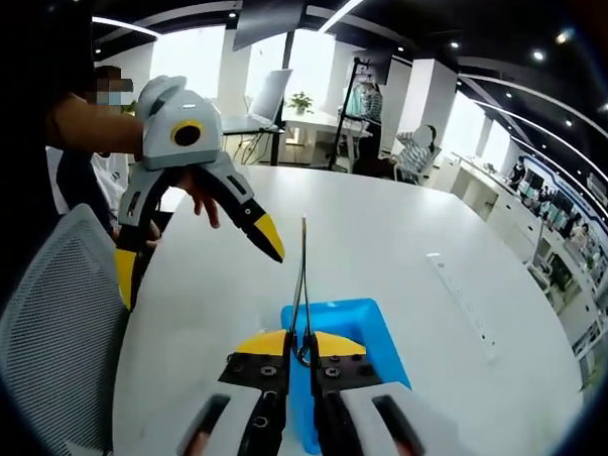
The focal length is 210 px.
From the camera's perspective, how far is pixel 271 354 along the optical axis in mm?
78

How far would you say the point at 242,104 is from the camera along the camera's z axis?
3462 millimetres

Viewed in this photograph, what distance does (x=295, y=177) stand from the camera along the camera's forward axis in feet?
2.184

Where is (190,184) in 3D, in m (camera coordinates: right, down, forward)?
(-0.126, -0.050, 0.210)

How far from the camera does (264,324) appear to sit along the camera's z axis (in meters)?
0.255

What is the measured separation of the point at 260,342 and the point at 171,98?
0.620 feet

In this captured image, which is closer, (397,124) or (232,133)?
(232,133)

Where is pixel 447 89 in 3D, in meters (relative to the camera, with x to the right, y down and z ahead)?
(2.805, -2.770, 2.815)

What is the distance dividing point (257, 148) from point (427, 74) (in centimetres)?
351.5

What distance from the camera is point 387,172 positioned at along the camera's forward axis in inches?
79.98

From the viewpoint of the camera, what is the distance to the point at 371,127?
7.061 ft

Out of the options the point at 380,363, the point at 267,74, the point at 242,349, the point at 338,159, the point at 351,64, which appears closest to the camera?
the point at 242,349

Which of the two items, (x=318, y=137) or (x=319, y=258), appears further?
(x=318, y=137)

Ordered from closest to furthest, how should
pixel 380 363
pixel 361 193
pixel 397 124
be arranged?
pixel 380 363 → pixel 361 193 → pixel 397 124

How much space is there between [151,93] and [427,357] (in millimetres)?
454

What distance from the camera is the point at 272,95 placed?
720 millimetres

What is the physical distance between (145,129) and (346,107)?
6.186ft

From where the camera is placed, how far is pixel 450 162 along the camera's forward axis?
8.289 ft

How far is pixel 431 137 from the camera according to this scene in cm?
176.6

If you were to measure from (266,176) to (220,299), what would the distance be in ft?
1.475

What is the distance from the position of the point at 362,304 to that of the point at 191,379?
0.231 metres

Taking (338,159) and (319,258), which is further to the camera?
(338,159)

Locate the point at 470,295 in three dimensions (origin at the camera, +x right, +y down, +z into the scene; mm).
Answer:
(366, 142, 346)
